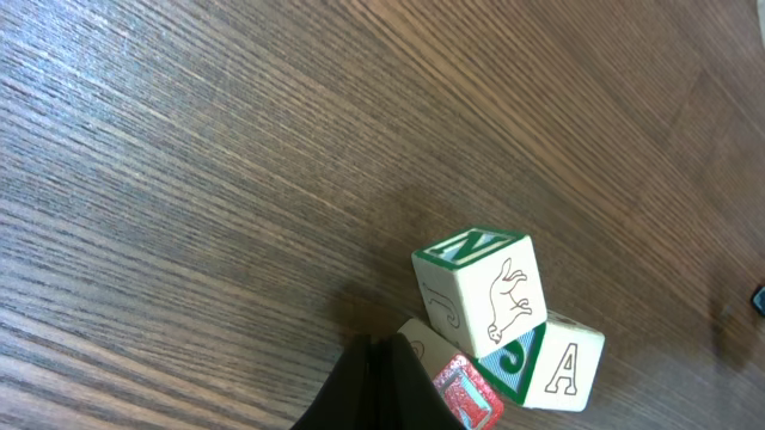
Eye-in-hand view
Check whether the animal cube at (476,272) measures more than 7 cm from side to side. No
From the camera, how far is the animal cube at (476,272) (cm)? 11.3 cm
